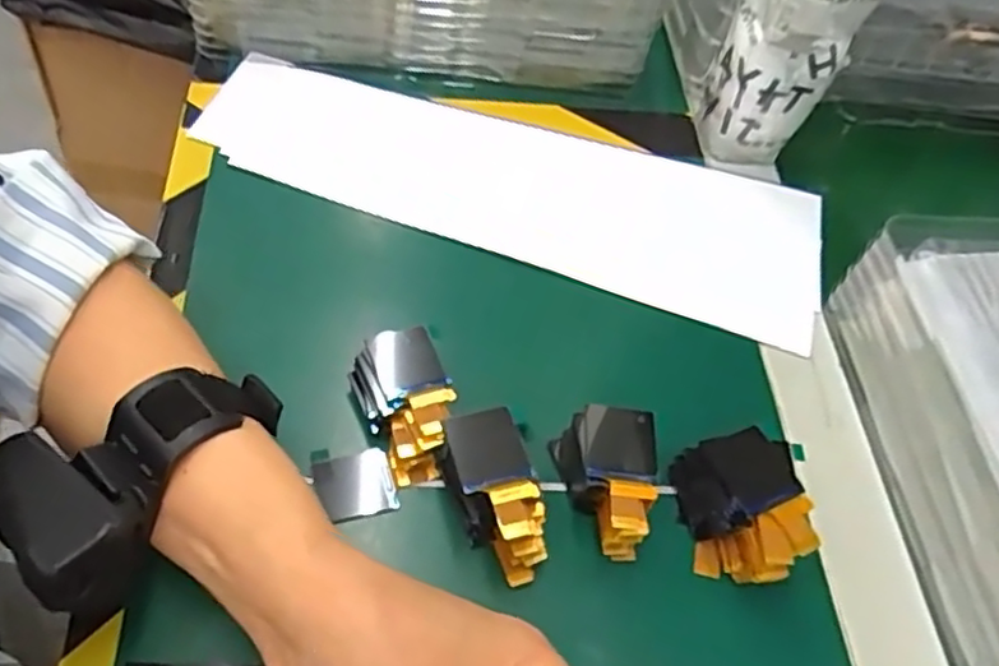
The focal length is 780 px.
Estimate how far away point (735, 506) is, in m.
0.300
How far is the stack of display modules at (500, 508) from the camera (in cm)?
31.2
